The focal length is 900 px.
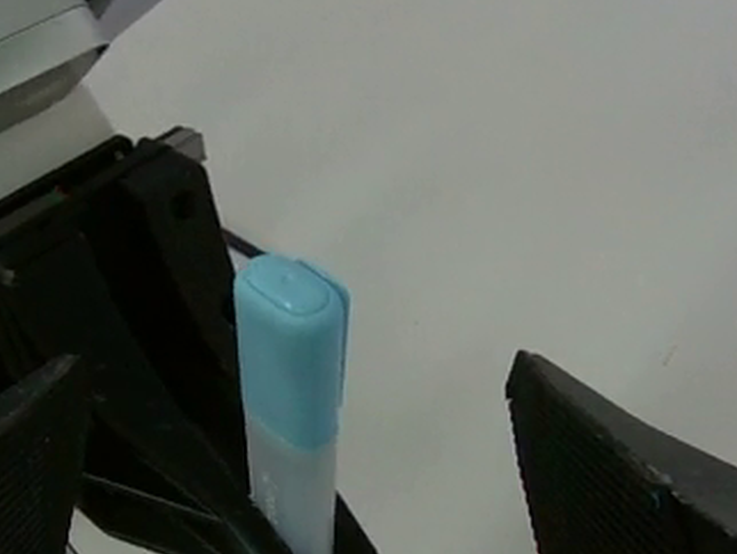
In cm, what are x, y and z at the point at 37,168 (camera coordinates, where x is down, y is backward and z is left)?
(-2.7, -21.8, 8.3)

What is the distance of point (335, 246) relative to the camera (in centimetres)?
59.1

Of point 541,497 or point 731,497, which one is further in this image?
point 541,497

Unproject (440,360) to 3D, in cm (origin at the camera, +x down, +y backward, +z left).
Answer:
(4.9, -53.0, -4.2)

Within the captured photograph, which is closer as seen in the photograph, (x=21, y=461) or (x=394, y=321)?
(x=21, y=461)

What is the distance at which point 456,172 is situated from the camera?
0.604 metres

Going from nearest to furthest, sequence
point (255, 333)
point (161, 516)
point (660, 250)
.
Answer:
1. point (255, 333)
2. point (161, 516)
3. point (660, 250)

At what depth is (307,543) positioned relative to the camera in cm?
22.7

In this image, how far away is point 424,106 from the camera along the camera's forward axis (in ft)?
2.109

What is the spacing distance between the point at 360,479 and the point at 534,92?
299 mm

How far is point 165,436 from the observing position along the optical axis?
0.219 metres

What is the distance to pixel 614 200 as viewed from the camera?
569 millimetres

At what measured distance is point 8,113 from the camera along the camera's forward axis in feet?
0.621

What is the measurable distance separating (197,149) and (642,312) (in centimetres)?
34.9

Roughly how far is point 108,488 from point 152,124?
48.8 centimetres

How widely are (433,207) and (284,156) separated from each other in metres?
0.121

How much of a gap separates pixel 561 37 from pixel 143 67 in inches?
13.19

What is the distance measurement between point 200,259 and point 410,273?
34.5 cm

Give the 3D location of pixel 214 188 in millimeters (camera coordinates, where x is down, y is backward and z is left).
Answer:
(-63, -638, 112)

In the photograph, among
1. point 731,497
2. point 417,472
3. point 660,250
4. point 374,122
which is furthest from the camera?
point 374,122

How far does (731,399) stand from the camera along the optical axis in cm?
48.6

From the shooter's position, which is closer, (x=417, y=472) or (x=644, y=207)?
(x=417, y=472)

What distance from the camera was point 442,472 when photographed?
49.3 cm
